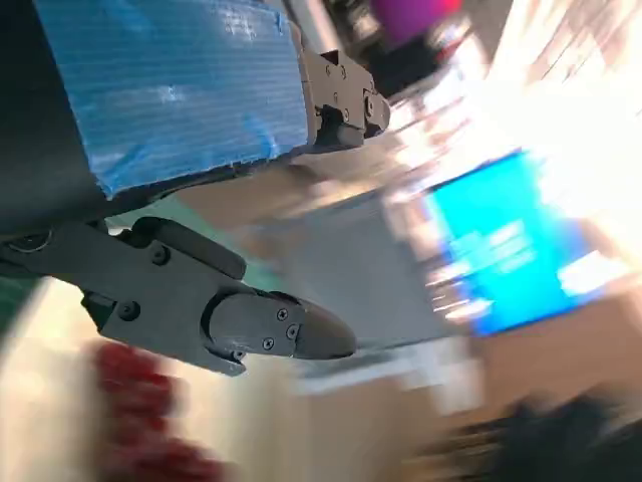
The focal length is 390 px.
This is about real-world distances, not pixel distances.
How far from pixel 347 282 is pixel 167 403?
2.994ft

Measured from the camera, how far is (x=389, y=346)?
1.242 m

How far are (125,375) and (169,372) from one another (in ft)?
0.162

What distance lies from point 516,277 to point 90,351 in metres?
2.861

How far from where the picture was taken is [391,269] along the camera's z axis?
3.848 ft

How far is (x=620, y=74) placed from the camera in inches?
122.27

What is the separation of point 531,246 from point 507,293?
36.1 cm

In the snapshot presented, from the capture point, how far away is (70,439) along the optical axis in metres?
0.239

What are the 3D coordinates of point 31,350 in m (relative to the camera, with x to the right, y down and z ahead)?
(-0.175, 0.065, 0.237)

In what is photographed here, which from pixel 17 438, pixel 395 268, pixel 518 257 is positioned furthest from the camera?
pixel 518 257

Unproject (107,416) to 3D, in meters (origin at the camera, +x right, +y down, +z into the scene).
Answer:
(-0.144, 0.117, 0.264)

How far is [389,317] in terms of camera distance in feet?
3.971

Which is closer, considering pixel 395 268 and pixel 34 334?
pixel 34 334

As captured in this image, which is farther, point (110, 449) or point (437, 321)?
point (437, 321)

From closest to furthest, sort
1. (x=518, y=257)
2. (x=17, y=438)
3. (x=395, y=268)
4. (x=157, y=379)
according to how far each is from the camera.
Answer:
1. (x=17, y=438)
2. (x=157, y=379)
3. (x=395, y=268)
4. (x=518, y=257)

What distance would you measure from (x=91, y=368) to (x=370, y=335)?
3.372 ft

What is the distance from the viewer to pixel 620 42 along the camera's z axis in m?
3.107

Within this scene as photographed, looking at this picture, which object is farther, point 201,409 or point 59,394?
point 201,409

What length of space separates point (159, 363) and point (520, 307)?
2858mm

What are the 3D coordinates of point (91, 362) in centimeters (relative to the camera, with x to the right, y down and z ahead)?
(-15.6, 8.1, 26.8)

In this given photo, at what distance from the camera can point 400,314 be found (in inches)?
47.58

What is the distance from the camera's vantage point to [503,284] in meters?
2.702

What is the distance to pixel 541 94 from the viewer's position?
315.0 centimetres
